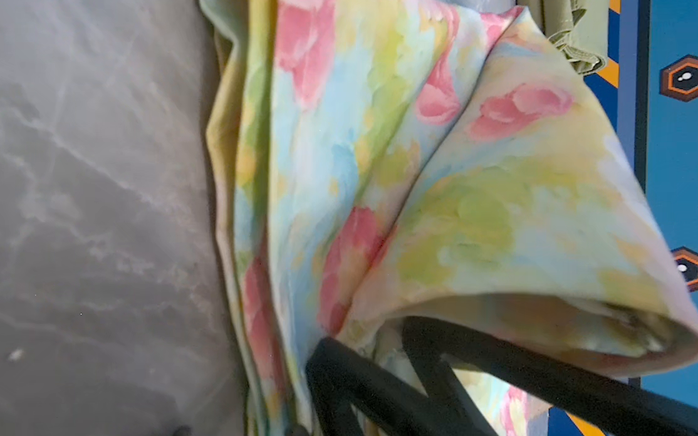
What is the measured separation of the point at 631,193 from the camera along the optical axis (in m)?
0.150

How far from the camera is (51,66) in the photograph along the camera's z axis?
0.063 m

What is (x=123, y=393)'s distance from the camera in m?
0.078

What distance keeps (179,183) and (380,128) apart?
7.3 cm

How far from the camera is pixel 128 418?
0.079m

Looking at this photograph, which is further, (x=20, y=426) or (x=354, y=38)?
(x=354, y=38)

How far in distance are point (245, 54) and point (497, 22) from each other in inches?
6.34

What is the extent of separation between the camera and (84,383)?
7.1cm

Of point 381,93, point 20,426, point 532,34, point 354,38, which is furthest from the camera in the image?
point 532,34

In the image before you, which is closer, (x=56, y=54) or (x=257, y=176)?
(x=56, y=54)

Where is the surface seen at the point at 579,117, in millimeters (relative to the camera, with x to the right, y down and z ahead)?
(75, -33, 169)

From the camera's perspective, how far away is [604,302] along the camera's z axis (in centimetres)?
12.9

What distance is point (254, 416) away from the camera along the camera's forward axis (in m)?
0.111

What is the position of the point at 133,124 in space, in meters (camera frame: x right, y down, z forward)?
(-0.044, -0.018, 0.078)

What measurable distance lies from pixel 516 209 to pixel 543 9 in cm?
26.3

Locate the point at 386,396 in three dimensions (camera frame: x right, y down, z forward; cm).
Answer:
(0.7, 3.9, 10.4)

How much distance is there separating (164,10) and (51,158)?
40 millimetres

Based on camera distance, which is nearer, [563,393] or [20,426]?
[20,426]

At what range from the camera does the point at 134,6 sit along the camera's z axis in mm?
77

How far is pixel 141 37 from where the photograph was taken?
0.079 meters

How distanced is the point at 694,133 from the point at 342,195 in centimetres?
57.4

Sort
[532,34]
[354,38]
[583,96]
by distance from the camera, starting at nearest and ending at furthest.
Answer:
[354,38] < [583,96] < [532,34]

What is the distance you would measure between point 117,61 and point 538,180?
126mm
